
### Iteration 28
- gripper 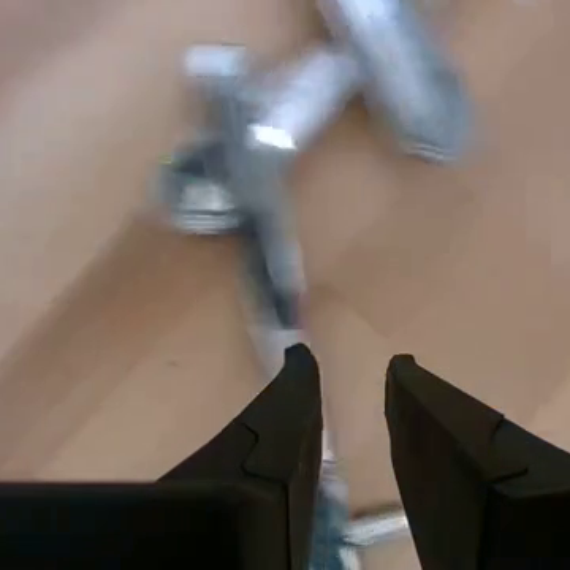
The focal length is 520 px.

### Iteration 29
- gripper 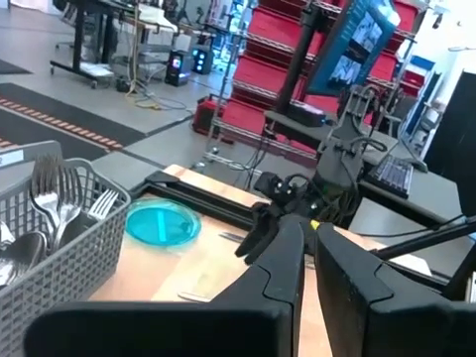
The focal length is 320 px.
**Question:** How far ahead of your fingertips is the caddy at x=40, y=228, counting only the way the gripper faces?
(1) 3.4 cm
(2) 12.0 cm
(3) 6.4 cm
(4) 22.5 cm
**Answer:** 4

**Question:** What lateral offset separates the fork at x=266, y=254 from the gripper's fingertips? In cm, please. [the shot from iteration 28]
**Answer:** Left by 1.9 cm.

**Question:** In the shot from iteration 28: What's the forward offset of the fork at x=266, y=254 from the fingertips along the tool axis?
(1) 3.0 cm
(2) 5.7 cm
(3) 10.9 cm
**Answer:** 1

